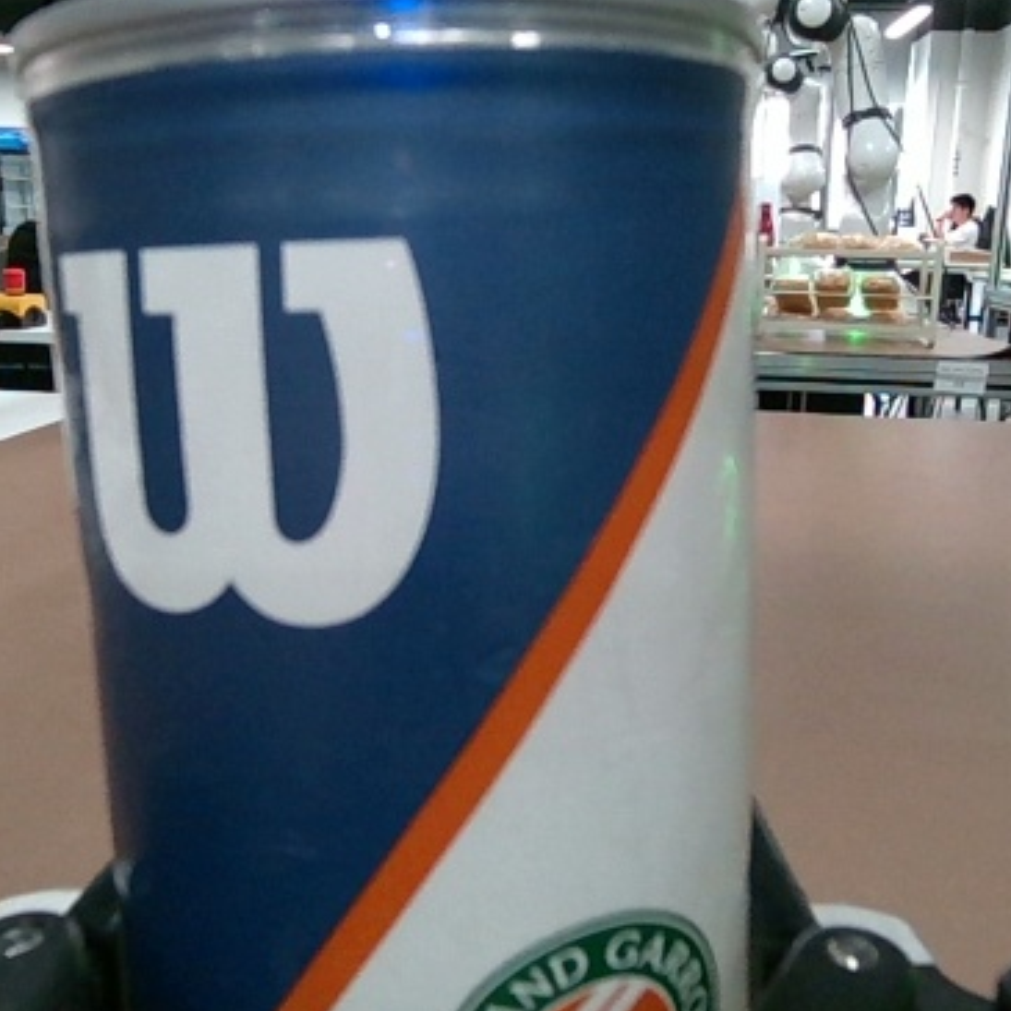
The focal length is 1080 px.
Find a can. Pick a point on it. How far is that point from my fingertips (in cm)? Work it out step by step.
Where the fingertips would meet: at (464, 869), depth ≈ 16.4 cm
Can: at (397, 222), depth ≈ 8.0 cm
Forward = object depth - fingertip depth = 8.0 - 16.4 = -8.4 cm
Right of the fingertips ≈ 0.0 cm
Down from the fingertips ≈ -8.0 cm
Straight-line distance = √(forward² + right² + down²) = √((-8.4)² + 0.0² + (-8.0)²) = 11.6 cm
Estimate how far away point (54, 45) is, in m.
0.083
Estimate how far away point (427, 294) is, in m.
0.081
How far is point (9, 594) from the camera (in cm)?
55.8
